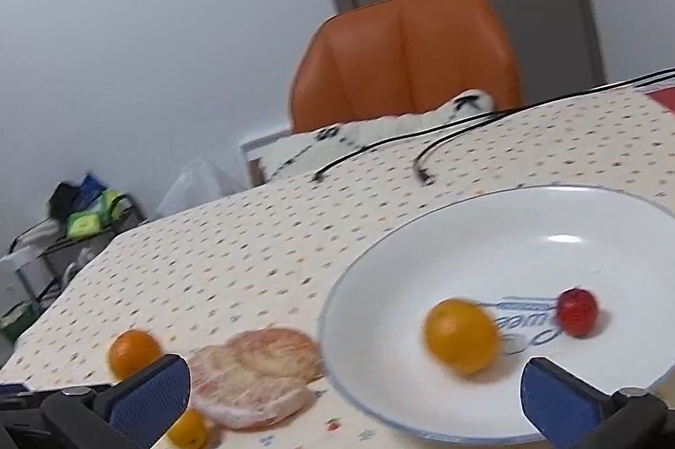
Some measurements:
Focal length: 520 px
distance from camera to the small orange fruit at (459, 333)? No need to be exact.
10 in
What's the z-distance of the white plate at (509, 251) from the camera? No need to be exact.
13 in
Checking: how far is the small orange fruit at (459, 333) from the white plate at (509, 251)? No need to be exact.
4 in
